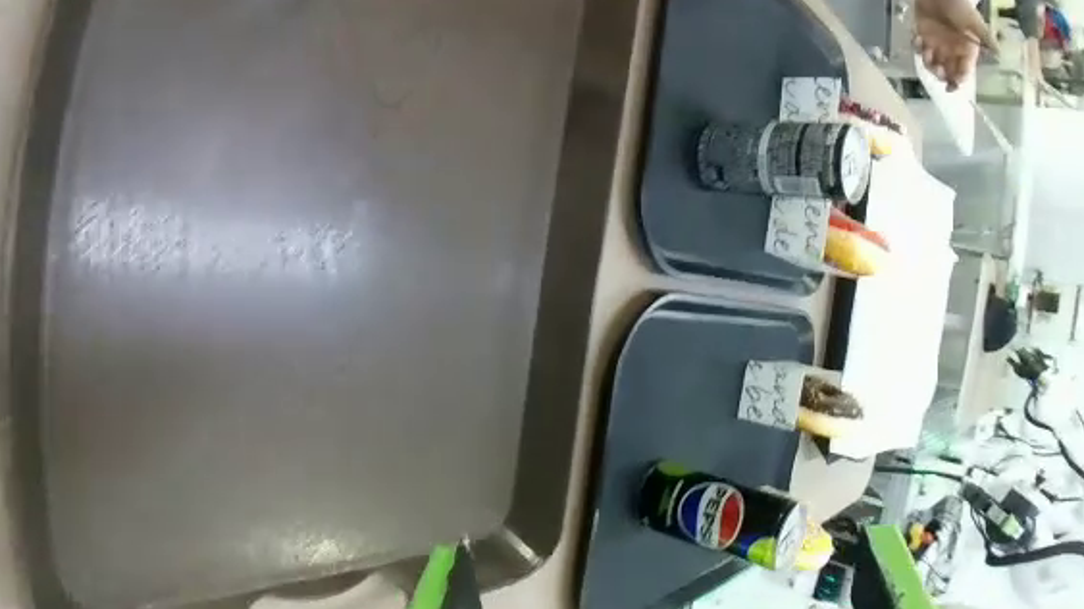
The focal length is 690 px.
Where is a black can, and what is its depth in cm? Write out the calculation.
Pixel: (757, 525)
Endpoints: (644, 487), (801, 539)
Apparent span = √((801 − 644)² + (539 − 487)²) = 165 px
Real span ≈ 11.9 cm
Distance = focal length × real span ÷ apparent span = 690 × 11.9 ÷ 165 = 49.8 cm
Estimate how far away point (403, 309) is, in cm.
30.3
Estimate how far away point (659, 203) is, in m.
0.447
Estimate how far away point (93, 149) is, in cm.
17.8
